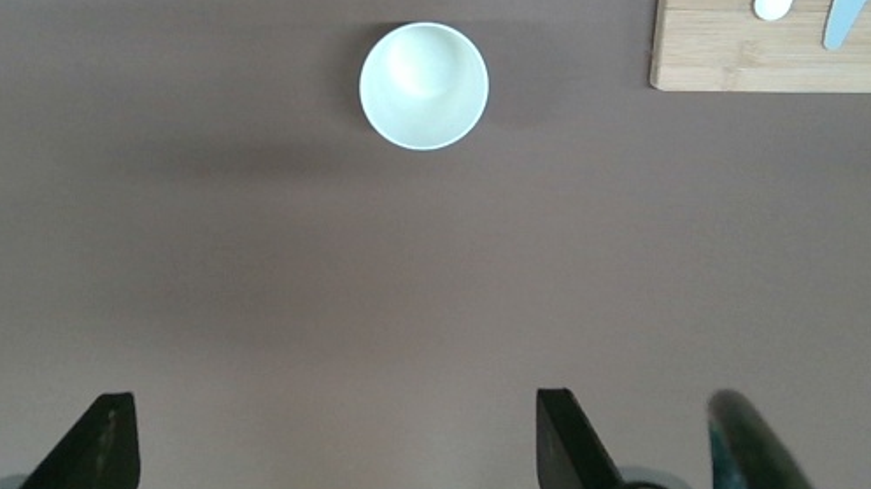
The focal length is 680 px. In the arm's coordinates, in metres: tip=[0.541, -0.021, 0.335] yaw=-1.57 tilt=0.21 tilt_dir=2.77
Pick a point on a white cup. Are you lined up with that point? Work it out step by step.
White cup: at (424, 79)
Going straight down, the gripper lands at: (393, 111)
Error right in the picture ≈ 0.019 m
Error up in the picture ≈ 0.011 m
Picture right, in the arm's axes = (cos(yaw), sin(yaw)) = (cos(-1.57), sin(-1.57)) = (0.001, -1.000)
Picture up, in the arm's axes = (-sin(yaw), cos(yaw)) = (1.000, 0.001)
Move = error right * picture right + error up * picture up = 0.019 * (0.001, -1.000) + 0.011 * (1.000, 0.001) = (0.011, -0.019) m
New position = tip + move = (0.541, -0.021) + (0.011, -0.019) = (0.552, -0.040) m
Distance to move = sqrt(0.011^2 + (-0.019)^2) = 0.022 m
Lined up (within 0.02 m)? 0.022 >= 0.02, so no
